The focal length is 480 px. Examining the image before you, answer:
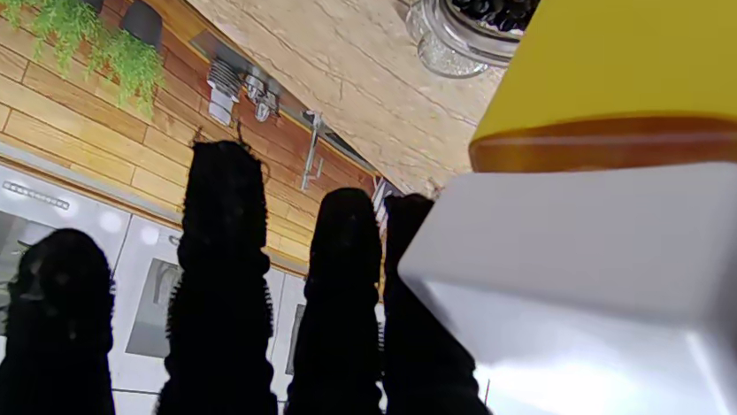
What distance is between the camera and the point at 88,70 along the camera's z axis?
0.518 metres

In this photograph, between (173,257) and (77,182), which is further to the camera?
(173,257)

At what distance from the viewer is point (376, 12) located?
47.1 centimetres

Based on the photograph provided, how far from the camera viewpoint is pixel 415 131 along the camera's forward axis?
27.64 inches

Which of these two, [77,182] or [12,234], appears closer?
[12,234]

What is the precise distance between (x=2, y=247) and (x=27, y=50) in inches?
8.10

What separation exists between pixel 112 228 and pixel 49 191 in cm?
8.2

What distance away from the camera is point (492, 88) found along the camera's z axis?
560mm

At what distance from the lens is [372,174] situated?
1006 millimetres

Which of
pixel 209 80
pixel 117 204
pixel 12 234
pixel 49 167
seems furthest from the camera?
pixel 209 80

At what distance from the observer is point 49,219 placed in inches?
18.57

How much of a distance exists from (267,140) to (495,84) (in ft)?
1.221

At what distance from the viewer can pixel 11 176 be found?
442 millimetres

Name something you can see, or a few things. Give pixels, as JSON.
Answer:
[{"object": "white lid", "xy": [593, 242]}]

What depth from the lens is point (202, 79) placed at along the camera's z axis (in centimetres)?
66.9

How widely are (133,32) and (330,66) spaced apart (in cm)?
24.8

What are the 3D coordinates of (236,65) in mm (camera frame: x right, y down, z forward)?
(-203, -217, 730)

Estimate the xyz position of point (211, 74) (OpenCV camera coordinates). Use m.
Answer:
(-0.228, -0.192, 0.685)
